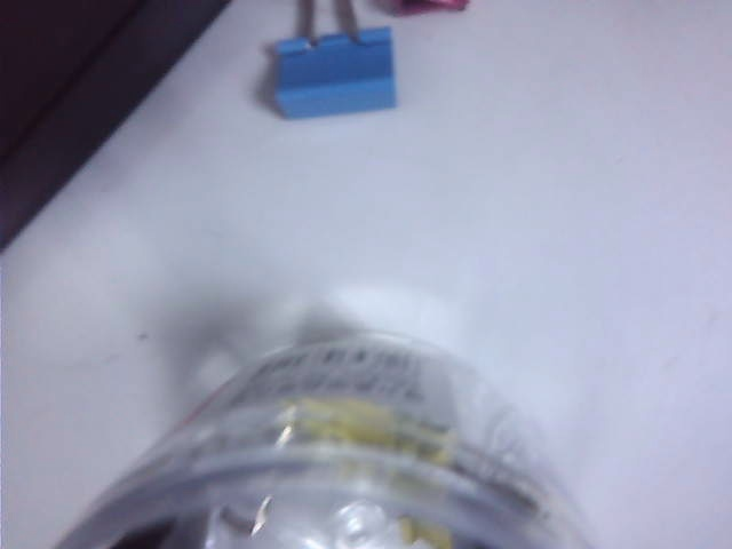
In the wrist-mounted camera's picture, how far above or below the tool's aim does the blue clip at <339, 74> appear in centimetres? Number only. Positive means up.
Answer:
6.3
Estimate how far from the lens the blue clip at <339, 74> is. (Unit: centimetres) Number only.
Answer:
11.1
